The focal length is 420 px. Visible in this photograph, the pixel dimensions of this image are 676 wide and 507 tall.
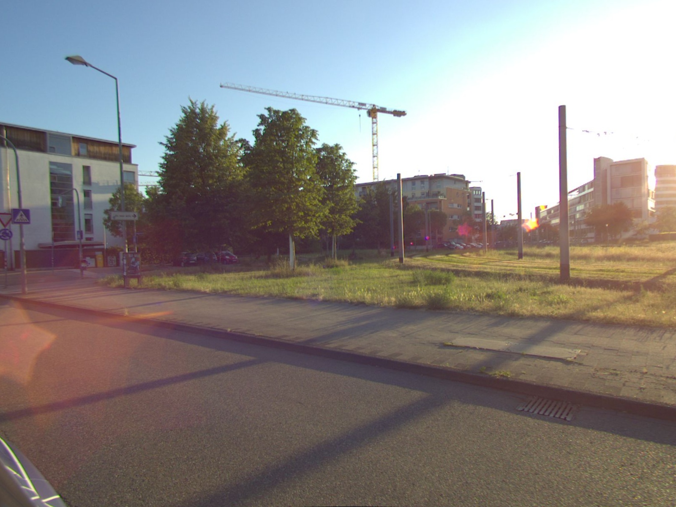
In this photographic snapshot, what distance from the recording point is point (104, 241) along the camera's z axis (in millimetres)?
52303

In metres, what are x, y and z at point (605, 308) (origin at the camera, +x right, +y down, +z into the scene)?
(5.39, 1.08, 8.32)

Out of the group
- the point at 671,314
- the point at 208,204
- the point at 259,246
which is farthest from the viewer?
the point at 259,246

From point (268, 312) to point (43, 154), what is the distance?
50.8 metres

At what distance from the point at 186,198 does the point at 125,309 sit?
1667 cm

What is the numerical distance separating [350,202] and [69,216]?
3814 cm

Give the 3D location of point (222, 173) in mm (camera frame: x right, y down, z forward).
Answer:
(-7031, -4751, 25971)

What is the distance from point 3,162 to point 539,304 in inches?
2126

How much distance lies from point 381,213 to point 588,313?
43.0 meters

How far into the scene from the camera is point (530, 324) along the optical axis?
692cm

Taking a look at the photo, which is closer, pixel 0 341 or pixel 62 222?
pixel 0 341

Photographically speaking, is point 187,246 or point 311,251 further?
point 311,251

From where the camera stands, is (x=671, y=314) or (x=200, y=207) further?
(x=200, y=207)

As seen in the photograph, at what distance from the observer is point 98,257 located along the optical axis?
170ft

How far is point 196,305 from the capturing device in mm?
11559

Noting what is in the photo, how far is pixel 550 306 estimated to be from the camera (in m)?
8.76

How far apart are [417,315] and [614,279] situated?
1018cm

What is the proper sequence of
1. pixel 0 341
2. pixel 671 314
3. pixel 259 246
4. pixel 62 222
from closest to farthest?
pixel 671 314 → pixel 0 341 → pixel 259 246 → pixel 62 222

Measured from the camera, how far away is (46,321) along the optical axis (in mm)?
10471

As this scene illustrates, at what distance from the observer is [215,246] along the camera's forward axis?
2769 cm

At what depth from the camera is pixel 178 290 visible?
601 inches

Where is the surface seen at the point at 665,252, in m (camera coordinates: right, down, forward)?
(24.60, -0.04, 30.91)

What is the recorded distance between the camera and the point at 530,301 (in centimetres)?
1009
